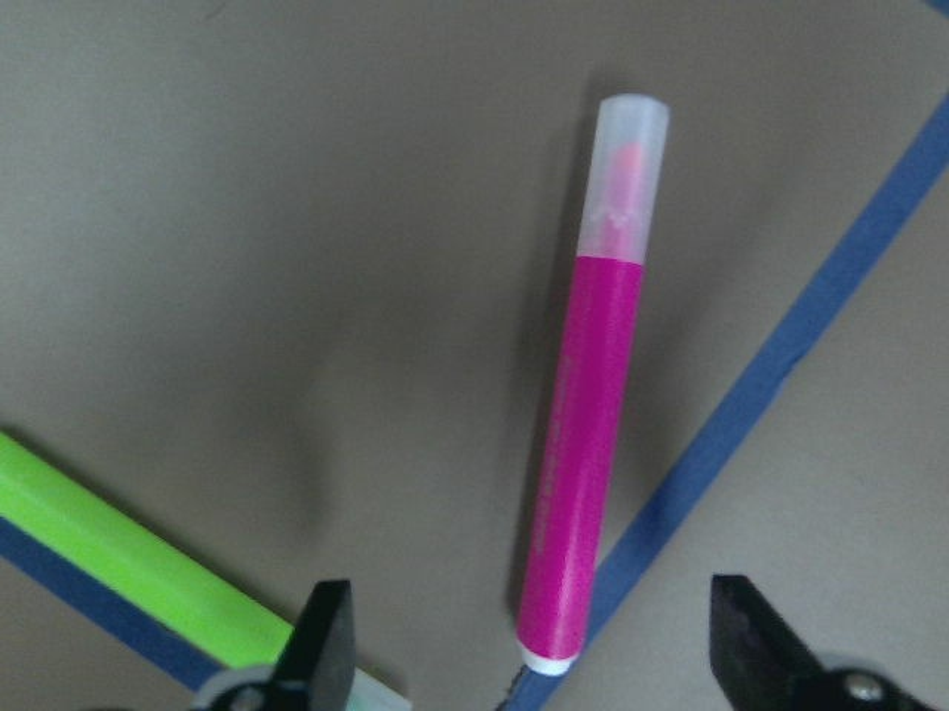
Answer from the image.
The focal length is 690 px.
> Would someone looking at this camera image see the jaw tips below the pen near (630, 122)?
Yes.
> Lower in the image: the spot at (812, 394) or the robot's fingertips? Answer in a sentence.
The robot's fingertips are lower in the image.
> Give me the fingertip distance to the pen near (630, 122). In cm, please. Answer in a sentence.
That's about 11.2 cm.
